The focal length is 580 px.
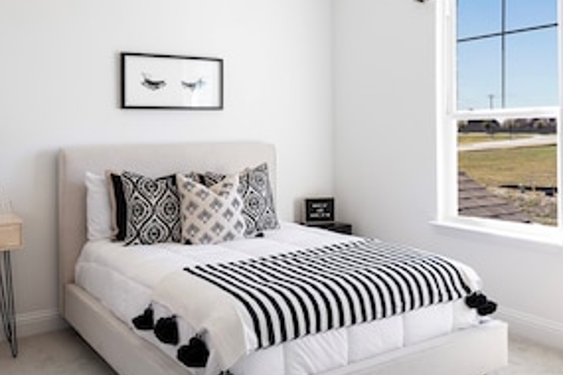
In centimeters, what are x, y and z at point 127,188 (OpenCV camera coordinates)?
(-94, -1, 356)

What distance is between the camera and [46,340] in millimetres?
3644

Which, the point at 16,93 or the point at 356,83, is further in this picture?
the point at 356,83

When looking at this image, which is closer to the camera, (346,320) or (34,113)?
(346,320)

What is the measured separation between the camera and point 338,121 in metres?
4.96

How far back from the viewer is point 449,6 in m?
4.00

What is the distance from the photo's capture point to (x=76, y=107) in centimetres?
378

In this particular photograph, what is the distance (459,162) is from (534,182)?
59 cm

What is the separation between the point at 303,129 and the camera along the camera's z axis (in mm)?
4861

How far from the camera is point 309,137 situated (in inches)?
193

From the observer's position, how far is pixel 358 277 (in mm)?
2566

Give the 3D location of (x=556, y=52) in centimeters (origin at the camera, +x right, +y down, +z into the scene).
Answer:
(166, -82, 341)

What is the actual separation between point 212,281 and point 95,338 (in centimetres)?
104

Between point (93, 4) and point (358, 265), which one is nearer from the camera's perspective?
point (358, 265)

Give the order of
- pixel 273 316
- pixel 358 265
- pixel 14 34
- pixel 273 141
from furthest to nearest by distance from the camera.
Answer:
pixel 273 141 > pixel 14 34 > pixel 358 265 > pixel 273 316

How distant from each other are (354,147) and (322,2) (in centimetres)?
128

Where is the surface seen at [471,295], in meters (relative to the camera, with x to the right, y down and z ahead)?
(0.91, 0.50, 2.86)

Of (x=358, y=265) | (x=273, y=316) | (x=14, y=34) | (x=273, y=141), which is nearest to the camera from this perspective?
(x=273, y=316)

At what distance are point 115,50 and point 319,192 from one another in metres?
2.09

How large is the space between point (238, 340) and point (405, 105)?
2659 mm

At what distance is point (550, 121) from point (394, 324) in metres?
1.74

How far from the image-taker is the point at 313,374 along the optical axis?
7.79 feet

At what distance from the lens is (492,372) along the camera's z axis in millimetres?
3071
